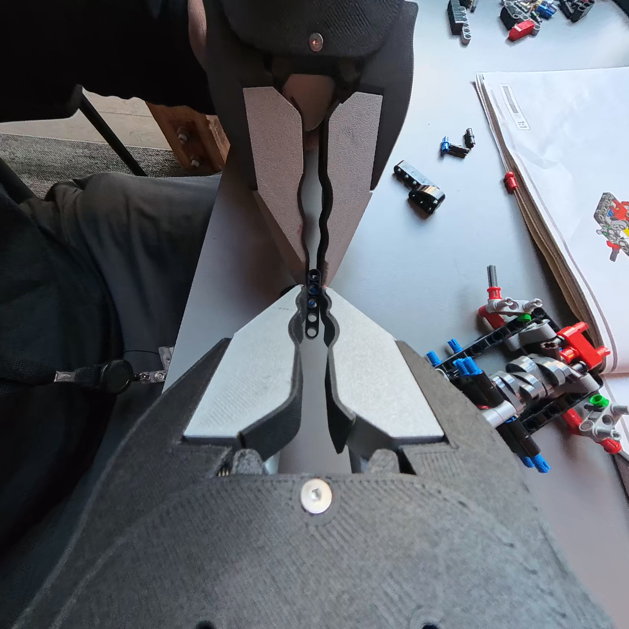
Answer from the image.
How much is the distance from the spot at <433, 329> to the spot at <260, 435>, in cm? Answer in a sentence. Answer: It comes to 14.2 cm.
Out of the spot at <260, 435> and the spot at <276, 85>, which is closer in? Answer in a sentence. Answer: The nearer one is the spot at <260, 435>.
I'd like to know the distance between the spot at <145, 288> and the spot at <511, 418>. Give it in cm. Tell me briefly. Answer: About 34.9 cm apart.
Depth estimate for the spot at <511, 418>, please. Give it in cm. Tell me briefly. Answer: About 12.2 cm from the camera.
The spot at <276, 85> and the spot at <357, 162>: distance, in cm? Tell me briefly. Answer: About 4.9 cm apart.
I'm checking: the spot at <433, 329> further than 30 cm from the camera? Yes or no? Answer: No
Under 9 cm from the camera, the spot at <357, 162>? Yes or no? Answer: No
